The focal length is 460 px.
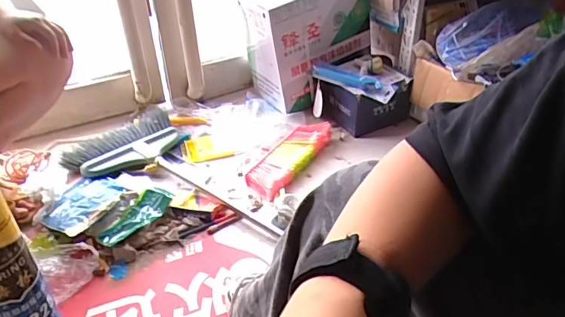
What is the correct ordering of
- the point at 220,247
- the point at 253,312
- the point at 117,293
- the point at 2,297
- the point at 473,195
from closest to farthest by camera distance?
the point at 473,195 → the point at 2,297 → the point at 253,312 → the point at 117,293 → the point at 220,247

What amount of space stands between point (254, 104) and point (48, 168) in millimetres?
632

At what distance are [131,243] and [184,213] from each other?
136 mm

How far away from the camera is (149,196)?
1.115 m

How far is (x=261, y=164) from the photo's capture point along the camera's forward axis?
1.216 metres

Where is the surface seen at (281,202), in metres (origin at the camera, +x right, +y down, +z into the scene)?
(-0.003, 0.098, 1.041)

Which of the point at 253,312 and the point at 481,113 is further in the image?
the point at 253,312

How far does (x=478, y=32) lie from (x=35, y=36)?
1019mm

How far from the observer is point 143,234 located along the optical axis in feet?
3.416

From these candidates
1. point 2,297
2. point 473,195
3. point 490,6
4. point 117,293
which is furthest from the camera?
point 490,6

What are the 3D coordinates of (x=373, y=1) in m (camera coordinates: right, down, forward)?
(0.274, -0.476, 1.395)

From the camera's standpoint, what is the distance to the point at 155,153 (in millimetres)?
1290

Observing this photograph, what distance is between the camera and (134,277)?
3.182 ft

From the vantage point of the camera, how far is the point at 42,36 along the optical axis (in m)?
0.939

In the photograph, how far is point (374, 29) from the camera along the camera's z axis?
1.486 m

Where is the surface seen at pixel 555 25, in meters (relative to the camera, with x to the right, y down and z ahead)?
(0.610, -0.298, 1.028)

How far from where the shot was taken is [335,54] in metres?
1.445

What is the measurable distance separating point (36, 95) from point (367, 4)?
959mm

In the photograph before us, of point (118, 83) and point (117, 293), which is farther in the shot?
point (118, 83)

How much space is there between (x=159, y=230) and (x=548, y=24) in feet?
3.258

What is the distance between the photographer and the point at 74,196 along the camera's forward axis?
1.180 m

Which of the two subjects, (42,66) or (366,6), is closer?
(42,66)

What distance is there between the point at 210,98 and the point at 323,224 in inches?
49.00
